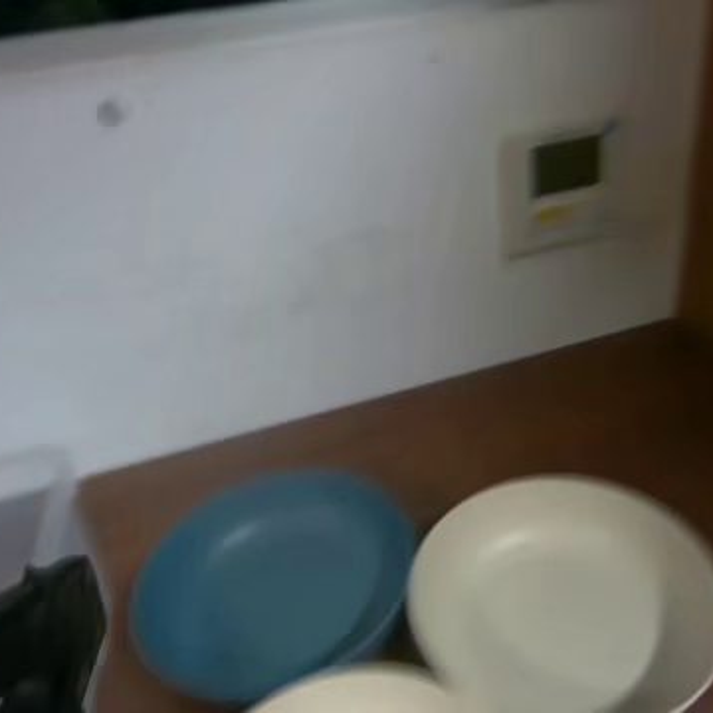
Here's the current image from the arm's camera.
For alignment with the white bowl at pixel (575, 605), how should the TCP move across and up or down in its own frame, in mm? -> Move the gripper 117 millimeters right and 281 millimeters down.
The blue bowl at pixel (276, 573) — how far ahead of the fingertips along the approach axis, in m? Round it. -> About 0.31 meters along the axis.
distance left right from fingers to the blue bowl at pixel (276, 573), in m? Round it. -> From here, 0.11 meters left.
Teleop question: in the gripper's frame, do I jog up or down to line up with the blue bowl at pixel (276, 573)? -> In the gripper's own frame, the vertical direction toward the blue bowl at pixel (276, 573) is down.
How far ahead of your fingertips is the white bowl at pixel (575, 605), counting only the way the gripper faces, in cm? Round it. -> It's 27 centimeters.
